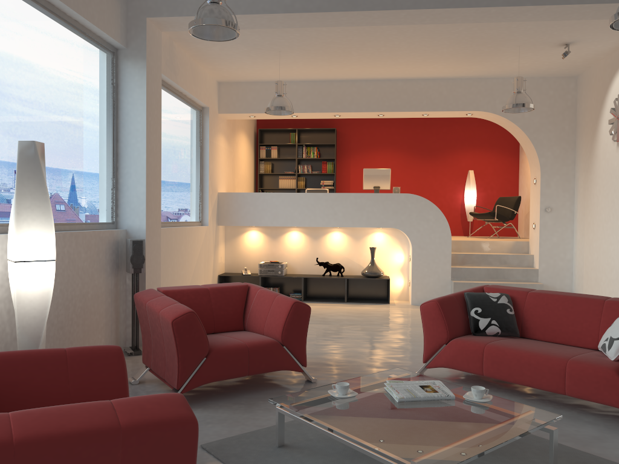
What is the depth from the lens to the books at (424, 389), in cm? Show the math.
Edges: (386, 390), (451, 391)
Physical size across the view ≈ 38.5 cm
Size in the image = √((451 − 386)² + (391 − 390)²) = 65 px
Focal length ≈ 540 px
Distance from the camera = focal length × physical size ÷ size in the image = 540 × 38.5 ÷ 65 = 319.8 cm
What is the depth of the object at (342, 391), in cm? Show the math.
Edges: (328, 392), (356, 392)
Physical size across the view ≈ 16.6 cm
Size in the image = 356 − 328 = 28 px
Distance from the camera = focal length × physical size ÷ size in the image = 540 × 16.6 ÷ 28 = 320.1 cm
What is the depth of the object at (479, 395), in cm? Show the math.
Edges: (463, 395), (491, 399)
Physical size across the view ≈ 16.4 cm
Size in the image = √((491 − 463)² + (399 − 395)²) = 28 px
Distance from the camera = focal length × physical size ÷ size in the image = 540 × 16.4 ÷ 28 = 316.3 cm
